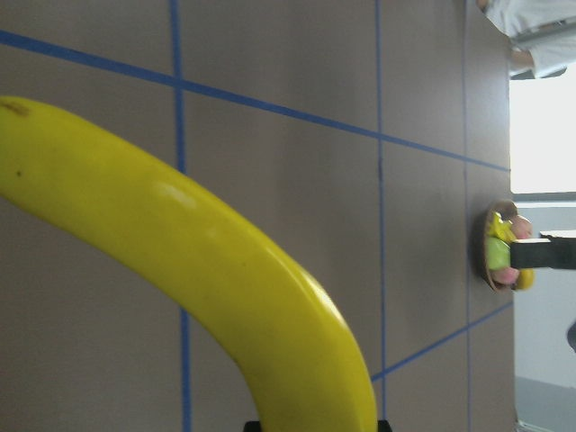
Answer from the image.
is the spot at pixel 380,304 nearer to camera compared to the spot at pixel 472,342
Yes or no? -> Yes
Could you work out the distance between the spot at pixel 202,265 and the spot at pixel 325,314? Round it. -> ~4 cm
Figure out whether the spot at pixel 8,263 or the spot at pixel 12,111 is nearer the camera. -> The spot at pixel 12,111 is nearer.
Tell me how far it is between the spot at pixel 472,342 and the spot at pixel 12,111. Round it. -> About 114 cm, straight-line.
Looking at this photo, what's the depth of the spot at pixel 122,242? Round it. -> Roughly 12 cm from the viewpoint.
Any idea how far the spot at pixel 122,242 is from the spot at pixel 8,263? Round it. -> I'd say 26 cm.
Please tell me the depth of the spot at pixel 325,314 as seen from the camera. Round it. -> Roughly 13 cm.
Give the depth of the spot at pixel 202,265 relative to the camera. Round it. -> Its depth is about 12 cm.
